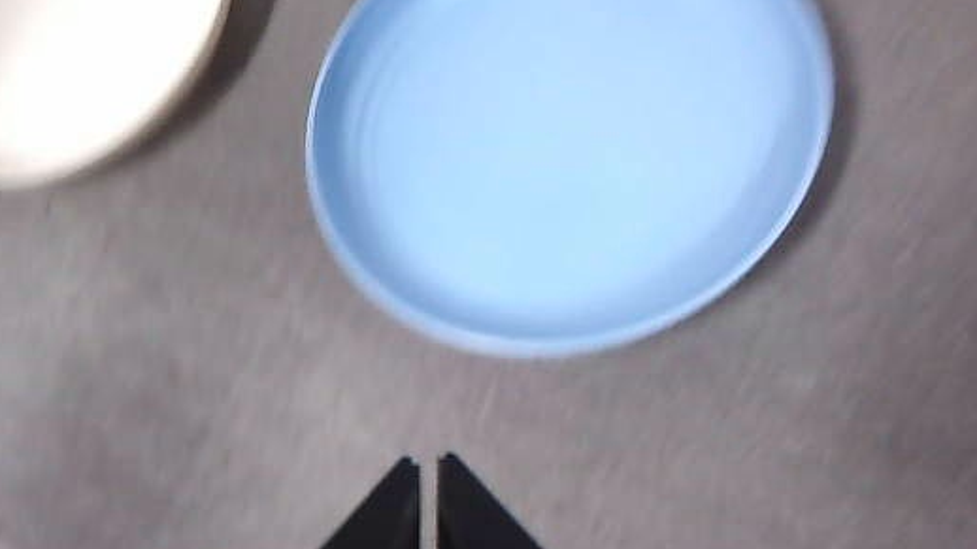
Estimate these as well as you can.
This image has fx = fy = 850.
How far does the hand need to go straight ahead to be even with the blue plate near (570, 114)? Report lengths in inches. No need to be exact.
Approximately 10 inches
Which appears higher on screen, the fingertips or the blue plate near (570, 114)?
The blue plate near (570, 114)
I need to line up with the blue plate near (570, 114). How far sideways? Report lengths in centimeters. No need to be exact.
6 centimeters to the right
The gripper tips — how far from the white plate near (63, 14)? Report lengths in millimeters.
Approximately 418 millimeters
